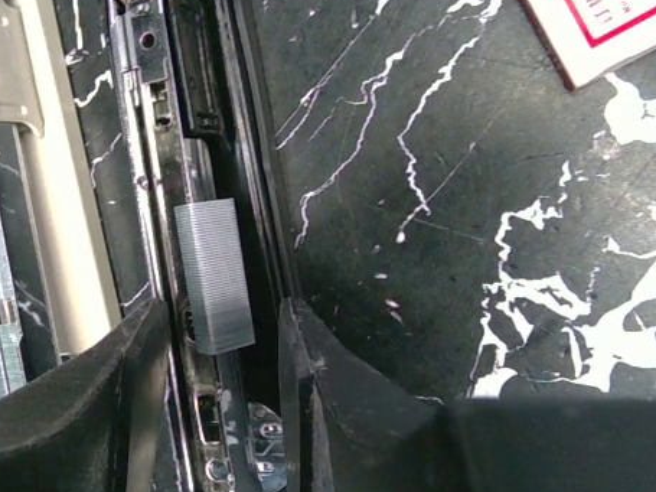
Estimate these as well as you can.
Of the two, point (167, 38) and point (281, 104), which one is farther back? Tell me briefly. Comparing how far point (167, 38) and point (281, 104) are from the camera, the farther is point (281, 104).
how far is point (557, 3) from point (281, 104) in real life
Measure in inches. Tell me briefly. The 3D distance between point (281, 104) and point (557, 3) comes to 2.8 inches.
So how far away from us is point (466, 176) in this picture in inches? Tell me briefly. Point (466, 176) has a depth from the camera of 6.3 inches.
